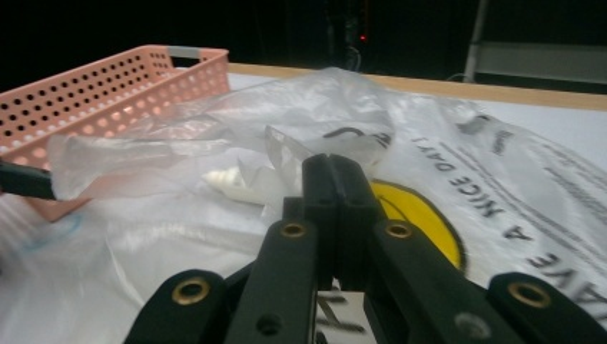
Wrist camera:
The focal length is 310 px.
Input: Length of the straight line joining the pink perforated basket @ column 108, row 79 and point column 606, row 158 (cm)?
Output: 63.4 centimetres
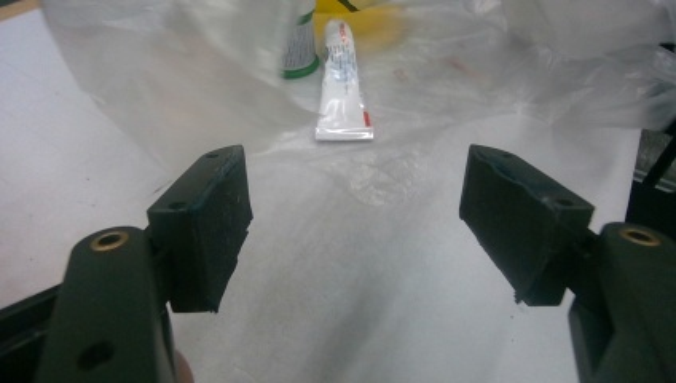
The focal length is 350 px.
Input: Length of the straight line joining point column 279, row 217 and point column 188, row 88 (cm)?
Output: 13.3 centimetres
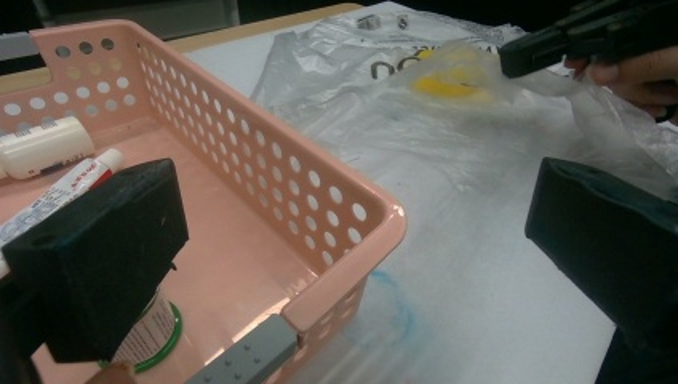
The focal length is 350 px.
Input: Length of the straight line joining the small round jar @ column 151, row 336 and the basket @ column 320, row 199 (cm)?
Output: 9.9 centimetres
